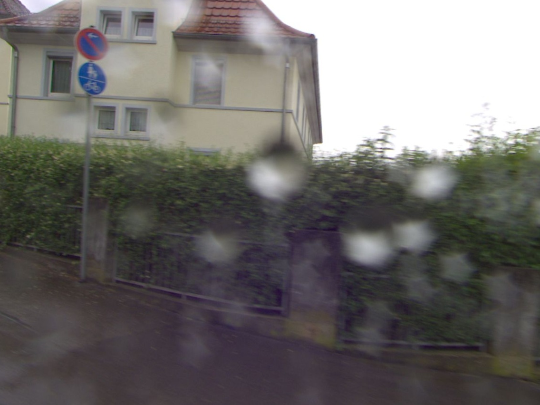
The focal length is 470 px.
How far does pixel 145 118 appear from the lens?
13941 mm

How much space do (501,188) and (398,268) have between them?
1473mm

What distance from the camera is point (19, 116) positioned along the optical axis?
586 inches

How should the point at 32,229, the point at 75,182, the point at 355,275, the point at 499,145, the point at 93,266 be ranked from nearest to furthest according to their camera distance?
1. the point at 355,275
2. the point at 499,145
3. the point at 93,266
4. the point at 75,182
5. the point at 32,229

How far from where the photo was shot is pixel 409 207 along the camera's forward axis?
15.9 ft

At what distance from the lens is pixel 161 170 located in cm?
590

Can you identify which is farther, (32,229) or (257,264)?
(32,229)

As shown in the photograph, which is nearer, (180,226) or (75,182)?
(180,226)

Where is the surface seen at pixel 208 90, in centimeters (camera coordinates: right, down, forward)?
(-182, -325, 1433)

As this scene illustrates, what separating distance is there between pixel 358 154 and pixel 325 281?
186 centimetres

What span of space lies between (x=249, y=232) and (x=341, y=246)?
1.02 metres

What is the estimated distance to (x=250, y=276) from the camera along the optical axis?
5233 millimetres

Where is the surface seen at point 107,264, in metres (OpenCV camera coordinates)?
(-2.08, 0.76, 6.15)

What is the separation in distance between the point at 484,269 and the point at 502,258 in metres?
0.24

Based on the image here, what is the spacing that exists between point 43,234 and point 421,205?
560 cm

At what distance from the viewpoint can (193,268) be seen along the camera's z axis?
5475 millimetres

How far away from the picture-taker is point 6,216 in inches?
307

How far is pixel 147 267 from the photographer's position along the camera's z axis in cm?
593

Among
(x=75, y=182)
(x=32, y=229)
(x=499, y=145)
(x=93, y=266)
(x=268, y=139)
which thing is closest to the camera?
(x=499, y=145)

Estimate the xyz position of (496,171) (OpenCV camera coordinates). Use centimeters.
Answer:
(257, -34, 518)

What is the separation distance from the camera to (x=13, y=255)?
7.49 m

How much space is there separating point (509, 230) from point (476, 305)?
85cm

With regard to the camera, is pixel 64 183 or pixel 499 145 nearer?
pixel 499 145
